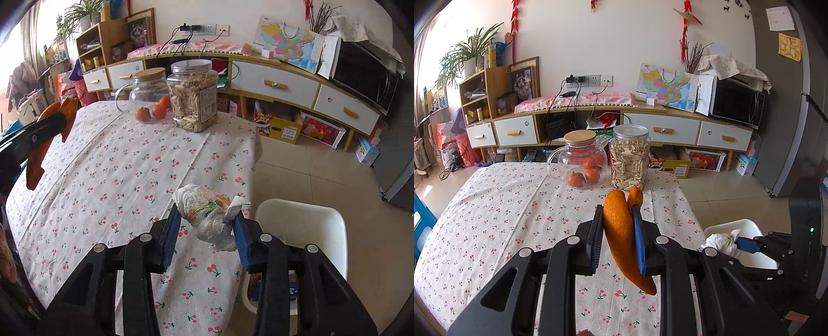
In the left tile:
(1) Give me the range from the camera to the white trash bin near column 305, row 222. Give it in millimetres.
Solution: 314 mm
(2) nearer the camera? the surface at column 133, row 170 or the surface at column 186, row 119
Solution: the surface at column 133, row 170
(3) From the camera's point of view, is the crumpled white tissue wad near column 207, row 215 or the surface at column 289, row 173 farther away?
Solution: the surface at column 289, row 173
(4) Which sits closer to the camera, the surface at column 169, row 74 or the surface at column 154, row 161, in this frame?
Solution: the surface at column 154, row 161
(5) What distance separates the crumpled white tissue wad near column 207, row 215 from the surface at column 109, row 77? Give it in millimetres.
Solution: 1358 mm
(6) distance from camera to the surface at column 109, row 77? Give it in millimetres.
Solution: 930 mm
(7) How far off is the surface at column 249, row 86 from whoever took this picture? Give it in millimetres.
Solution: 758 mm
